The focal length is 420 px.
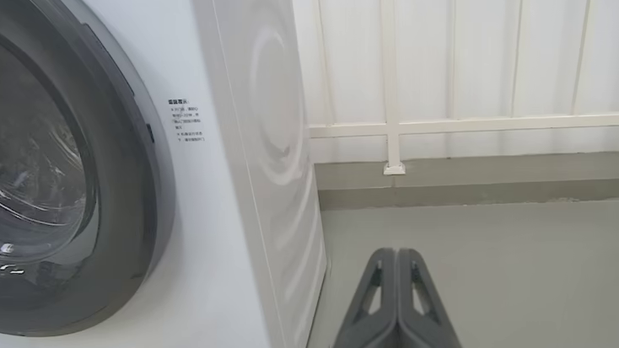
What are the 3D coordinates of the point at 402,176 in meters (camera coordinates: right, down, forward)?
(0.283, 0.007, 1.231)

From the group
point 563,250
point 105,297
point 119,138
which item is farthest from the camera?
point 563,250

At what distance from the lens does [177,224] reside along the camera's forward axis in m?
0.500

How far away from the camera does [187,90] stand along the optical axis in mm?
438

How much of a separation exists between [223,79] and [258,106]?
0.306ft

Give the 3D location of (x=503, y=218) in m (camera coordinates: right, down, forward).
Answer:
(0.528, 0.122, 1.061)

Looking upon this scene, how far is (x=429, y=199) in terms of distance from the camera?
1.193m

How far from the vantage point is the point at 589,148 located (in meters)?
1.206

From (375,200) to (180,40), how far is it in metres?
0.864

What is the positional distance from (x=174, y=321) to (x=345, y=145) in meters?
0.810

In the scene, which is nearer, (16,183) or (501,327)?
(16,183)

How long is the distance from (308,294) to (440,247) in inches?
16.05

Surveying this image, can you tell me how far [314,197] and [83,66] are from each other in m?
0.473

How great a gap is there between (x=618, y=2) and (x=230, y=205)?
46.53 inches

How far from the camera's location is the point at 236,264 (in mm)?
507

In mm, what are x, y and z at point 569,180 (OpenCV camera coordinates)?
(755, 18, 1097)

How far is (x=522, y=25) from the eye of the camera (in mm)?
1052

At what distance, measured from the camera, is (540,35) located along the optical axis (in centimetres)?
107.1

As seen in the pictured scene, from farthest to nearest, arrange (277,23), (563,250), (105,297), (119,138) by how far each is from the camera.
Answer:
(563,250) → (277,23) → (105,297) → (119,138)

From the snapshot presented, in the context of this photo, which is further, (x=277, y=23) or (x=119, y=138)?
(x=277, y=23)

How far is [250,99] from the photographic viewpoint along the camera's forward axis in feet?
1.734

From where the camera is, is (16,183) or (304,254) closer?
(16,183)

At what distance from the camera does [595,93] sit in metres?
1.096
